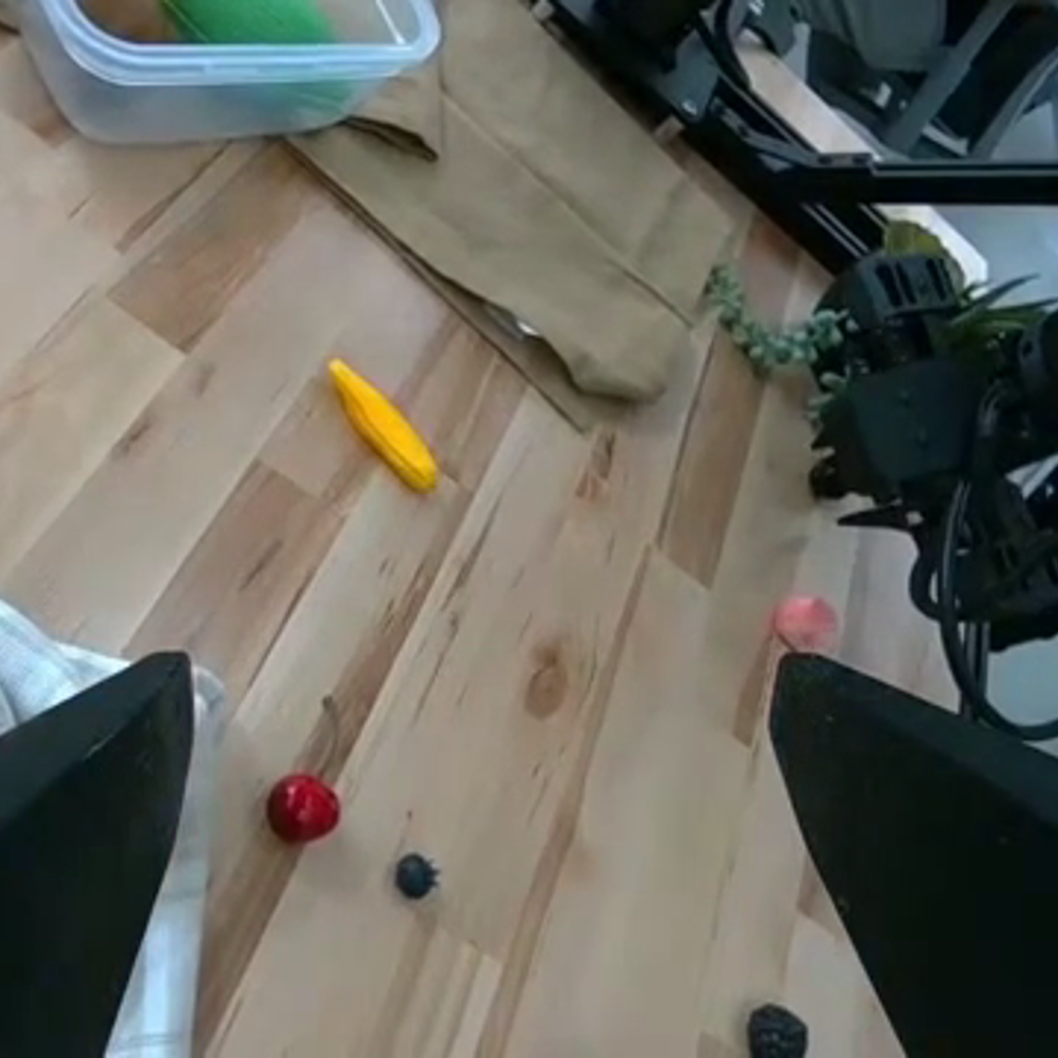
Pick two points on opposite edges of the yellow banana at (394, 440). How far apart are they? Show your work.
True size ≈ 6.5 cm
Opposite edges: (329, 367), (433, 483)
Size in pixels = √((433 - 329)² + (483 - 367)²) = 156 px
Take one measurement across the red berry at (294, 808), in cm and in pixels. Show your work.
True size ≈ 2.4 cm
Opposite edges: (265, 808), (339, 808)
Size in pixels = 339 - 265 = 74 px
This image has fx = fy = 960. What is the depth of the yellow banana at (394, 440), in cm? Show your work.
Distance from the camera = focal length · true size / size in pixels = 960 · 6.5 / 156 = 40.0 cm
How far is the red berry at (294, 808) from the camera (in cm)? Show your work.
Distance from the camera = focal length · true size / size in pixels = 960 · 2.4 / 74 = 31.1 cm
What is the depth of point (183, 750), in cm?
10.2
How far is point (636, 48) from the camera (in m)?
0.585
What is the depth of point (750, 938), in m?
0.406
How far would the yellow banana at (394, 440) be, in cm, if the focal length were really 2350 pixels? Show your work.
Distance from the camera = focal length · true size / size in pixels = 2350 · 6.5 / 156 = 97.9 cm
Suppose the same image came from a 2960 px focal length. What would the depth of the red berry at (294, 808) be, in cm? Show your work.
Distance from the camera = focal length · true size / size in pixels = 2960 · 2.4 / 74 = 96.0 cm
